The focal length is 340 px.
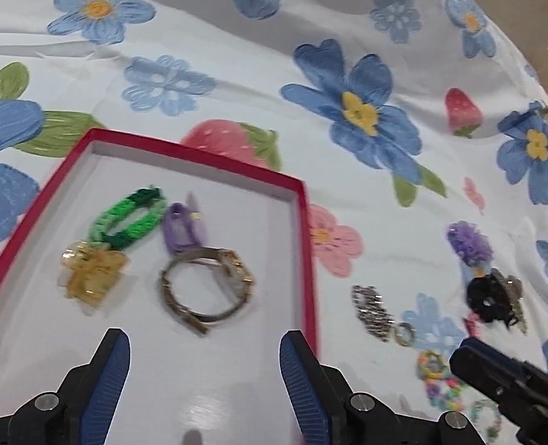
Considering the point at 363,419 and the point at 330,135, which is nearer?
the point at 363,419

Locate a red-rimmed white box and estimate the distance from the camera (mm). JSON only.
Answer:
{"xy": [303, 242], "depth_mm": 280}

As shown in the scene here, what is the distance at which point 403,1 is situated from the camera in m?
0.49

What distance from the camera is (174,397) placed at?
0.576 ft

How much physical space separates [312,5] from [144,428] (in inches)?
22.39

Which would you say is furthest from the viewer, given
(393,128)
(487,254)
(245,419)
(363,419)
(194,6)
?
(393,128)

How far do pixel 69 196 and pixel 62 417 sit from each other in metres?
0.22

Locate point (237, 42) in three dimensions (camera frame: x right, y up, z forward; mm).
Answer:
(-42, 269, 451)

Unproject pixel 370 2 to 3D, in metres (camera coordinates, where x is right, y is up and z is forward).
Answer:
(0.187, 0.376, 0.477)

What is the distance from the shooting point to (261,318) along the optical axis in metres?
0.24

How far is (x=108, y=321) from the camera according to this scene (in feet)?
0.62

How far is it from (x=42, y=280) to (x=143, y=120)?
0.22 meters

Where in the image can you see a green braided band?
(127,219)

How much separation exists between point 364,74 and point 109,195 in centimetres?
48.2

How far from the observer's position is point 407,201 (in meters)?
0.44

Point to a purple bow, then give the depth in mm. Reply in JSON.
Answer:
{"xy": [185, 228], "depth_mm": 252}

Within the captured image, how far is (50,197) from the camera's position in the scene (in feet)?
0.71

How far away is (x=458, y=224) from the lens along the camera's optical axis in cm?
46.3

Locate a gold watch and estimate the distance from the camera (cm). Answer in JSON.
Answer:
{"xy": [205, 289], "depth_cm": 23.7}

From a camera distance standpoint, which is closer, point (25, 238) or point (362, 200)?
point (25, 238)

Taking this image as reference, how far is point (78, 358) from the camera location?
16.4cm
